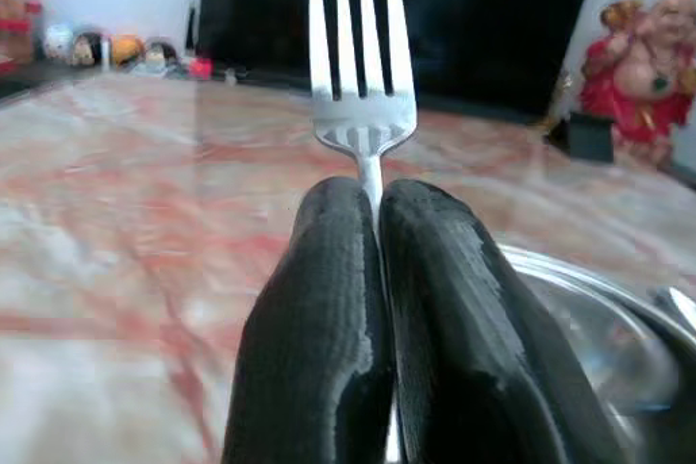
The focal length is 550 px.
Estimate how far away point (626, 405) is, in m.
0.23
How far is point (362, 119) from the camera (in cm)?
11.8
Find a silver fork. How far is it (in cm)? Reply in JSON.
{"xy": [362, 129], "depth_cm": 11.7}
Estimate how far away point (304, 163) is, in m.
0.57
